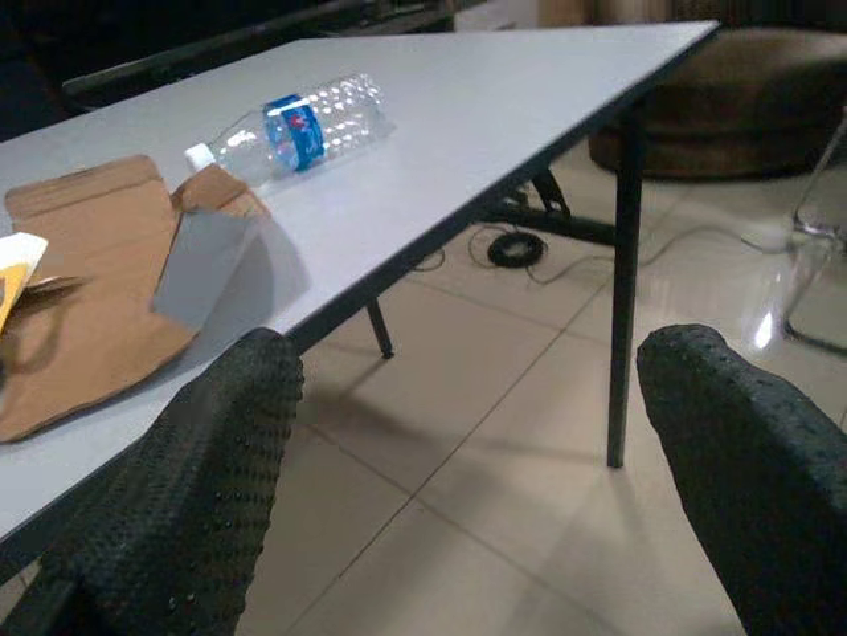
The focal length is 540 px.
camera-nearest of the table leg at pixel (627, 208) and the brown cardboard box at pixel (77, 345) = brown cardboard box
breadth of the plastic bottle (inches) = 2
camera-to-plastic bottle distance (inches) = 15
